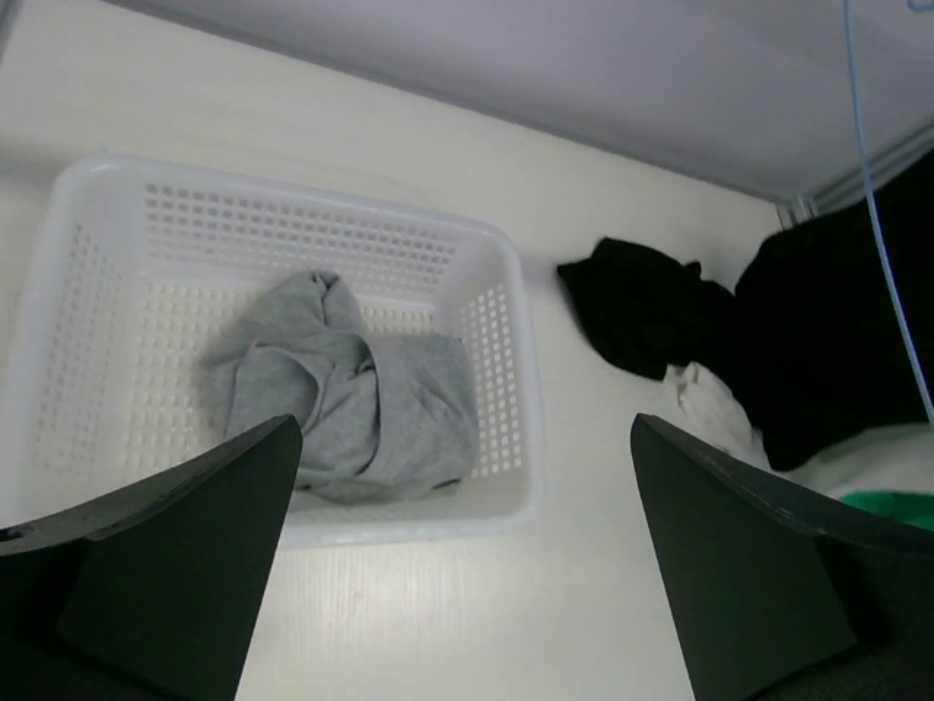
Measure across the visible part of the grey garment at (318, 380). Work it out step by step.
True span ≈ 22.9 cm
Endpoints: (225, 331), (474, 463)
Span in pixels = √((474 − 225)² + (463 − 331)²) = 282 px
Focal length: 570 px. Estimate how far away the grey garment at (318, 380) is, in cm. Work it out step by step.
Depth = focal length × true span / span in pixels = 570 × 22.9 / 282 = 46.3 cm
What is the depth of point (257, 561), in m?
0.121
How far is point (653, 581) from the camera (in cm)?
56.9
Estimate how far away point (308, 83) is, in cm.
61.3
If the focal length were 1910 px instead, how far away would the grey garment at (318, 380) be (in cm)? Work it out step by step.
Depth = focal length × true span / span in pixels = 1910 × 22.9 / 282 = 155.1 cm
